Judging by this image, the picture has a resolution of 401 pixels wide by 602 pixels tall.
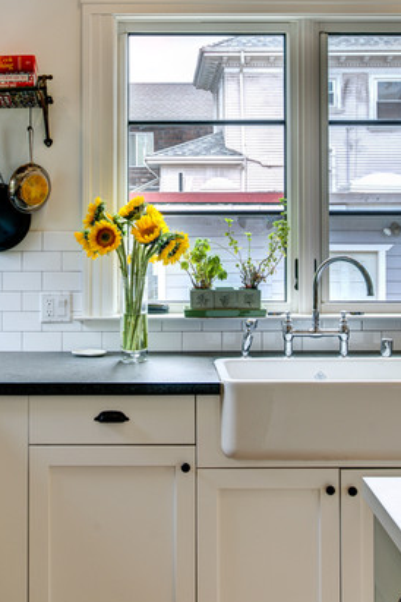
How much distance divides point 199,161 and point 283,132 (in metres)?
0.32

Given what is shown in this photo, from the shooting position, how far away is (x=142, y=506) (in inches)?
139

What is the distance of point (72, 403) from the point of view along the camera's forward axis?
350 centimetres

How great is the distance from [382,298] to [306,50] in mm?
939

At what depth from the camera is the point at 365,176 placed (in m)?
4.33

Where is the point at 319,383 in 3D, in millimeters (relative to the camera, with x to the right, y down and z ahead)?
(357, 246, 3444)

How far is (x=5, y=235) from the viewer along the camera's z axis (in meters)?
4.16

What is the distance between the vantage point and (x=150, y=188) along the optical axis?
4328mm

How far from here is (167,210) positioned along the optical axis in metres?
4.32

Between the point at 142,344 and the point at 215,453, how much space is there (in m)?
0.60

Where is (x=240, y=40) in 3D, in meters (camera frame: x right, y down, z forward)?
(0.15, -0.94, 4.35)

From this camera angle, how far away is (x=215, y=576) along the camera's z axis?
3.53 metres

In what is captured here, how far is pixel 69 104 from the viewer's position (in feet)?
13.9

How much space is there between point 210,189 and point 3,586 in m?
1.66

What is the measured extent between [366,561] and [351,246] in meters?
1.28

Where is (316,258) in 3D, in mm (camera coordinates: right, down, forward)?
(427, -152, 4289)

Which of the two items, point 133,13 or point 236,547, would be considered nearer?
point 236,547

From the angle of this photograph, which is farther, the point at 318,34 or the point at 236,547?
the point at 318,34

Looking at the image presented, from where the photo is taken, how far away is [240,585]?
139 inches

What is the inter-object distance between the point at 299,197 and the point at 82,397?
49.6 inches
